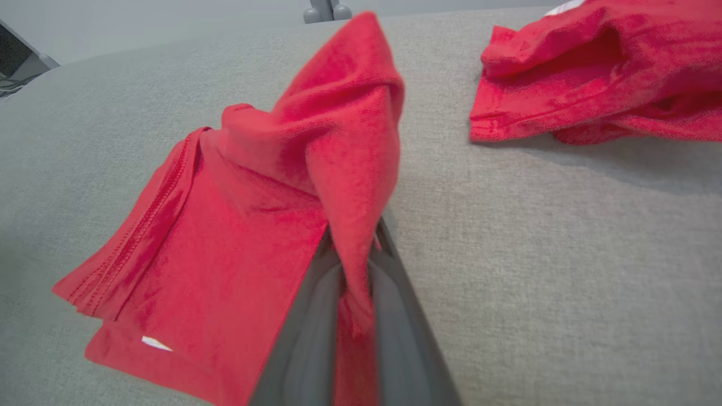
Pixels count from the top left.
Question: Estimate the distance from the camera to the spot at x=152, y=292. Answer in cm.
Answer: 16.9 cm

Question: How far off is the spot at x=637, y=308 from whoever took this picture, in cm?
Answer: 13.1 cm

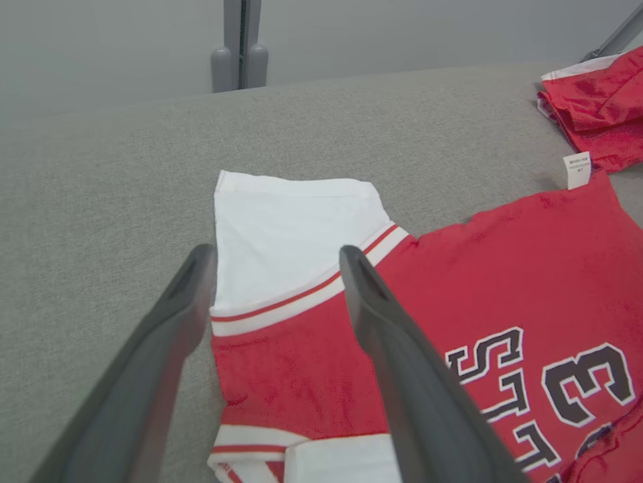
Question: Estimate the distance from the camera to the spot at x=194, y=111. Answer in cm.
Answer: 32.0 cm

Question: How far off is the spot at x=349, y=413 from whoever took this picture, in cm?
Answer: 20.0 cm

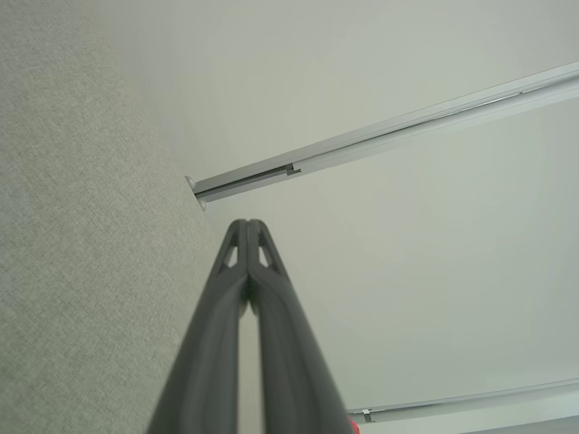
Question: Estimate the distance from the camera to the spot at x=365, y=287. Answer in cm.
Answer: 88.2 cm

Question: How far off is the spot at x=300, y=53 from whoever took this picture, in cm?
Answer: 59.8 cm

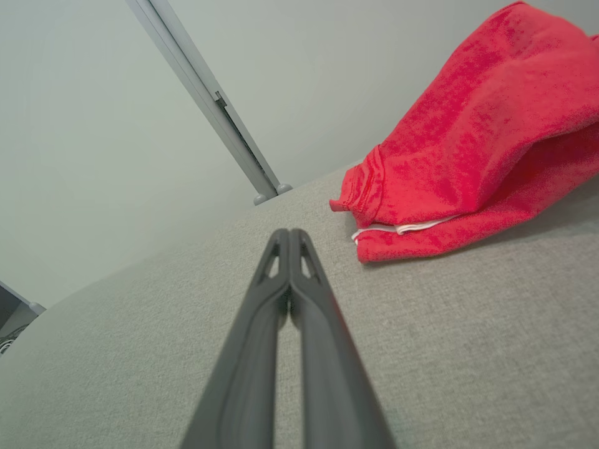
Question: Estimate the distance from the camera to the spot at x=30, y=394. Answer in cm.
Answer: 34.8 cm

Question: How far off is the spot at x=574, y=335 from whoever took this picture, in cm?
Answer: 15.1 cm

